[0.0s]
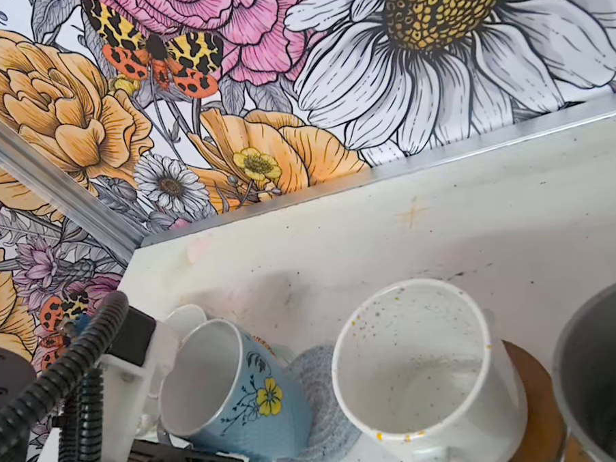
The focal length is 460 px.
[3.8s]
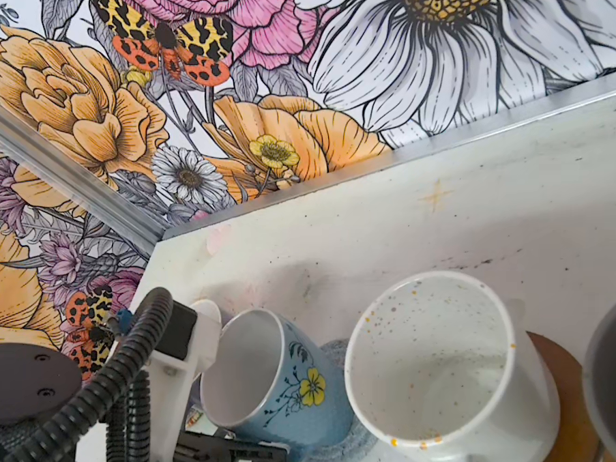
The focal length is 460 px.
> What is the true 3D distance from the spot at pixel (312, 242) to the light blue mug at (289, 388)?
about 9.7 inches
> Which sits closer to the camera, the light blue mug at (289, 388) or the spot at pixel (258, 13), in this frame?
the light blue mug at (289, 388)
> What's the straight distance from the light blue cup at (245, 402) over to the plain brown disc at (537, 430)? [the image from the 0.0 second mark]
about 7.1 inches
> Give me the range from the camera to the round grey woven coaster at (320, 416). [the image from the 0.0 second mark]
about 14.7 inches
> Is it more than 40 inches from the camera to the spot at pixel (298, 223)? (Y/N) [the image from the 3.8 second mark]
N
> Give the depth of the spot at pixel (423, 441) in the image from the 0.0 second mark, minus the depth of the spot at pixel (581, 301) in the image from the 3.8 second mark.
-3.5 inches
